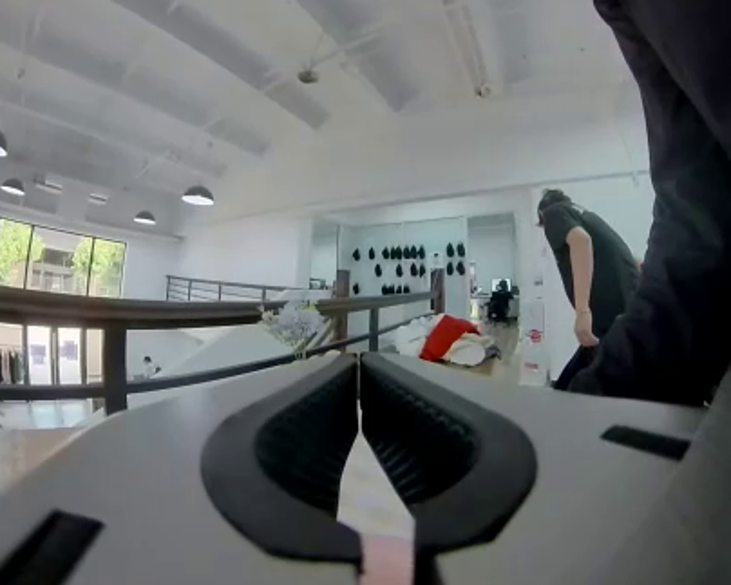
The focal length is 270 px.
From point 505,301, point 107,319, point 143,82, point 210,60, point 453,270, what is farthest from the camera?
point 505,301

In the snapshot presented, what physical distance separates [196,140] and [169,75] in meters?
1.527

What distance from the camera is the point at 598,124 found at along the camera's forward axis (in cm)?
212.4

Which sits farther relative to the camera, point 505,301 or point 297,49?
point 505,301

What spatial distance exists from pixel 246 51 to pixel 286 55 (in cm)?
50.7

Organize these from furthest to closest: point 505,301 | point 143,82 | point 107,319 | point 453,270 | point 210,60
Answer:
point 505,301 > point 453,270 > point 143,82 > point 210,60 > point 107,319

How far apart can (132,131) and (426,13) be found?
506.3 centimetres

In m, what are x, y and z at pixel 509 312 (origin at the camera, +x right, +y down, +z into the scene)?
(3.313, 0.564, 6.107)

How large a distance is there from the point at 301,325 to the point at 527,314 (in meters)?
3.923

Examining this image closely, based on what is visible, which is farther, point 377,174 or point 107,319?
point 377,174

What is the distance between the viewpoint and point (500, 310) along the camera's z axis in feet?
20.083

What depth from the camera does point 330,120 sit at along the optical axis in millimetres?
3836

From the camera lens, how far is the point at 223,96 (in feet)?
10.017

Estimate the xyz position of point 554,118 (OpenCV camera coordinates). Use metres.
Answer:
(2.202, -1.842, 2.346)

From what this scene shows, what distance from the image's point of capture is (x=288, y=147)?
4252 millimetres

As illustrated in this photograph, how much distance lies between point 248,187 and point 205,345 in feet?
11.689

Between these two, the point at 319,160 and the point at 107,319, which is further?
the point at 319,160

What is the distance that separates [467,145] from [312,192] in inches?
94.61

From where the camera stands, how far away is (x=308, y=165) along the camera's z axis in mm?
4042

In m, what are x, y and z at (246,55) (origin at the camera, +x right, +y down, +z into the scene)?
(-1.478, -2.817, 2.369)

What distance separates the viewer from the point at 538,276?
3.555m

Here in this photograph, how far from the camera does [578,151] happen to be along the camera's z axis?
228.6cm

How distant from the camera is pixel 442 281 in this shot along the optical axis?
125.81 inches
